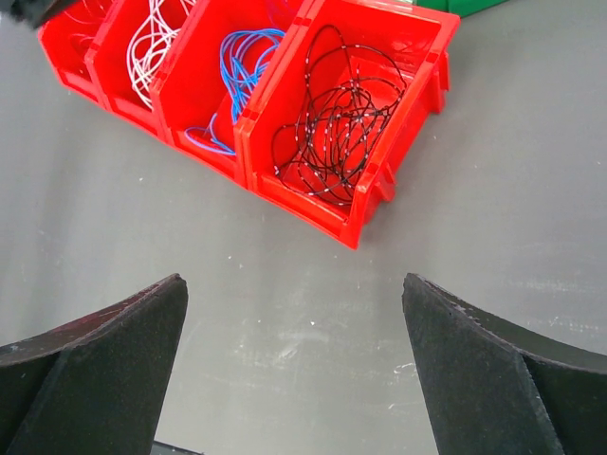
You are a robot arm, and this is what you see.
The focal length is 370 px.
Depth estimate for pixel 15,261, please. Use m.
0.523 metres
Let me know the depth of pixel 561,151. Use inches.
11.3 inches
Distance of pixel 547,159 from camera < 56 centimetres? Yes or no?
yes
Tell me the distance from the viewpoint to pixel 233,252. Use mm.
386 millimetres
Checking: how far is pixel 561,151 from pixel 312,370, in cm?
27.2 centimetres
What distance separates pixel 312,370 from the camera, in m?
0.330 metres
